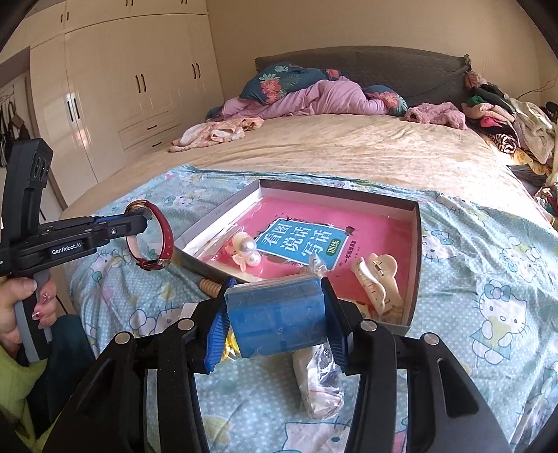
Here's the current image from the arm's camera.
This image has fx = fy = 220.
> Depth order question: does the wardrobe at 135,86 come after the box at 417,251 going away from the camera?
Yes
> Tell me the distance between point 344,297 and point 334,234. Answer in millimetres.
Approximately 108 millimetres
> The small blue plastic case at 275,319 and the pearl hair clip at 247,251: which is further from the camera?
The pearl hair clip
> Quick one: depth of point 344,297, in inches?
Approximately 8.8 inches
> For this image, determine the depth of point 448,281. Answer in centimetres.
Approximately 20.6 centimetres
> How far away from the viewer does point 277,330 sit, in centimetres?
Approximately 8.6 centimetres
